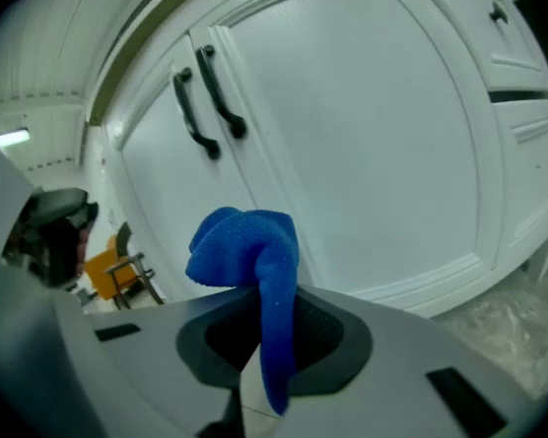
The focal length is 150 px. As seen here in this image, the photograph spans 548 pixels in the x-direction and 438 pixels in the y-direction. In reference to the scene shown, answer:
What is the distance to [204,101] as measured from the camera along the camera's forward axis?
0.126 metres

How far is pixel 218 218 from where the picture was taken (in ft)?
0.330

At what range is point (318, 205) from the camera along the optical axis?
0.451 feet

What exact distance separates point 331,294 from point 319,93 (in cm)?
15.3

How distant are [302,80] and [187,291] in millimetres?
421

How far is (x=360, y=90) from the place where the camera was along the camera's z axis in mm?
88

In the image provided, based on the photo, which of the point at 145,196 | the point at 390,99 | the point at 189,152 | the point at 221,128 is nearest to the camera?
the point at 390,99

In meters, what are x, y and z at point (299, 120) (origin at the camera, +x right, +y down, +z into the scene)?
(0.022, -0.086, 0.113)

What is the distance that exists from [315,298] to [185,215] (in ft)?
0.671

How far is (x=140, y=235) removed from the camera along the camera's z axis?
0.276 meters

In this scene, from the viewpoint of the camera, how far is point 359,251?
0.468ft

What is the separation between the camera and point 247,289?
0.282 feet

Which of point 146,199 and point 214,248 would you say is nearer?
point 214,248

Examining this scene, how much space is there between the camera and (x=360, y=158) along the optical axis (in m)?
0.111

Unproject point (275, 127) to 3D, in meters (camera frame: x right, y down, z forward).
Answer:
(0.001, -0.083, 0.121)

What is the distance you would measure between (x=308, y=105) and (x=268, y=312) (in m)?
0.160

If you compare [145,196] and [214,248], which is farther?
[145,196]

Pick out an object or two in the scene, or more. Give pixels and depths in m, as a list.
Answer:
- handles [213,90]: 0.101 m
- cloth [249,249]: 0.088 m
